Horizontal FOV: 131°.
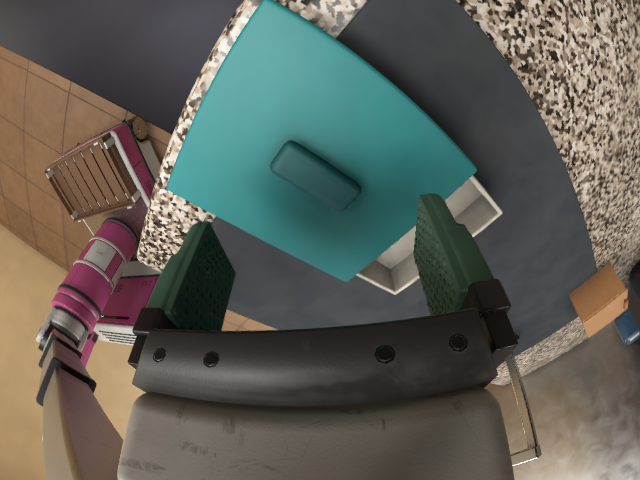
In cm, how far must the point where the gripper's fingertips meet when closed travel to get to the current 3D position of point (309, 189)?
4.5

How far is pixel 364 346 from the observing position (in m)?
0.061

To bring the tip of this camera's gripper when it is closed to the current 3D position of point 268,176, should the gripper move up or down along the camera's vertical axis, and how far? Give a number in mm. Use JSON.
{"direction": "up", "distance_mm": 39}

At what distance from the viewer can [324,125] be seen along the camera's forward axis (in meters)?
0.147

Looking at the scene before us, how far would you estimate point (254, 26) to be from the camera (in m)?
0.109

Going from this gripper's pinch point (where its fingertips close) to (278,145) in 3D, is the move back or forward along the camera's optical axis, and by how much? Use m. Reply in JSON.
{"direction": "forward", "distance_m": 0.024}

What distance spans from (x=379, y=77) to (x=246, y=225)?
13.2 cm

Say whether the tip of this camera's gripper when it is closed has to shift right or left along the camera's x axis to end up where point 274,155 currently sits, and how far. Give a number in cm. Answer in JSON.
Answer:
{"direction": "left", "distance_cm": 2.5}

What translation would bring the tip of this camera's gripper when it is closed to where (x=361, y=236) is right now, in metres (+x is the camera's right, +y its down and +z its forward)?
(0.032, -0.002, 0.071)

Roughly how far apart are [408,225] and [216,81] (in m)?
0.157

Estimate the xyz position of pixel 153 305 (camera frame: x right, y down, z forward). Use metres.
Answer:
(-0.061, 0.024, 0.088)

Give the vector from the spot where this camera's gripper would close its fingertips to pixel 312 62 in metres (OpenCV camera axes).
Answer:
(-0.002, -0.090, -0.008)

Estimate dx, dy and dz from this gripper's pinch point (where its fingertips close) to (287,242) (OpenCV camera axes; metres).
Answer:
(-0.022, 0.003, 0.076)

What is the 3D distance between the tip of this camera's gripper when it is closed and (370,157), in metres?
0.065

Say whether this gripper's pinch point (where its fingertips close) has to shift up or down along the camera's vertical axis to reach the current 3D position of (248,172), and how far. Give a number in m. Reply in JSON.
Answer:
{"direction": "up", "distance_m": 0.042}

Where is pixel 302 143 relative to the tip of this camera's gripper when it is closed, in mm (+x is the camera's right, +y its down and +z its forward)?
(-8, -55, 23)

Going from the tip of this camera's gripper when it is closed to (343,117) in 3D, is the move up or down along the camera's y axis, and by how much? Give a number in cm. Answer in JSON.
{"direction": "up", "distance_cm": 6.7}

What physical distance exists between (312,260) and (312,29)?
0.534 feet

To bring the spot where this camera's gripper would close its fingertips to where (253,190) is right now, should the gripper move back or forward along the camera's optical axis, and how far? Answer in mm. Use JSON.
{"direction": "forward", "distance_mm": 45}

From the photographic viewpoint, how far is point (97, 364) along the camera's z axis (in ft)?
5.304
